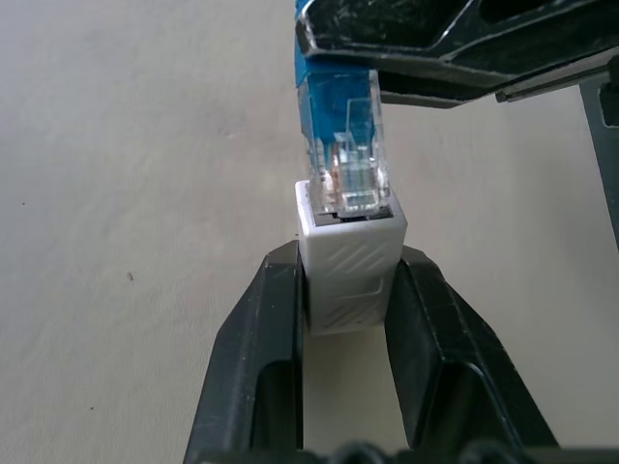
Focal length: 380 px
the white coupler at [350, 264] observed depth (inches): 3.0
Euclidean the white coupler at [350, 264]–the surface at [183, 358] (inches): 1.9
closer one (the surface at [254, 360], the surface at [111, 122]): surface at [254, 360]
